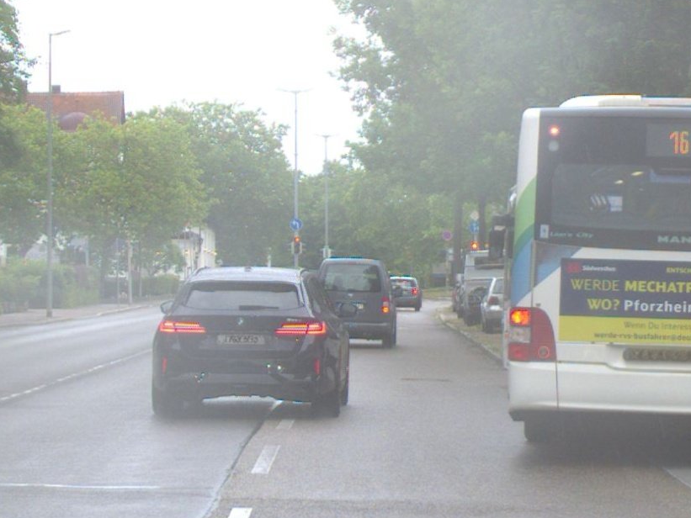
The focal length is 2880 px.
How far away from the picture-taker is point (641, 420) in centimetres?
2230

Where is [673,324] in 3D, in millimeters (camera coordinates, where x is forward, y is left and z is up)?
(21967, -2489, -490)

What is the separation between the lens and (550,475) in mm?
21097

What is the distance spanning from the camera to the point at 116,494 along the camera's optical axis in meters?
18.7

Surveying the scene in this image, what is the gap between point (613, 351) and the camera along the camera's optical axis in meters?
22.0

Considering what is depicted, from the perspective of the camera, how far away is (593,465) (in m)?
22.0

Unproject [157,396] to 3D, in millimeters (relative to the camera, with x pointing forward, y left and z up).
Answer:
(28108, 1836, -1333)

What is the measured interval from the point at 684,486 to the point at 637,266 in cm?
234

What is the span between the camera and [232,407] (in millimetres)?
27986

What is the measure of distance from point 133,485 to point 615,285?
4463 millimetres

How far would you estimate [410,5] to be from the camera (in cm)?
6377

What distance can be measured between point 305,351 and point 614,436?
257 inches

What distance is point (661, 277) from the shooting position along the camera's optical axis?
22.0 metres

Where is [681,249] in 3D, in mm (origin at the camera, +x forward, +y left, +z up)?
(21948, -2547, 74)

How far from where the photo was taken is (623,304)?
22.0 m
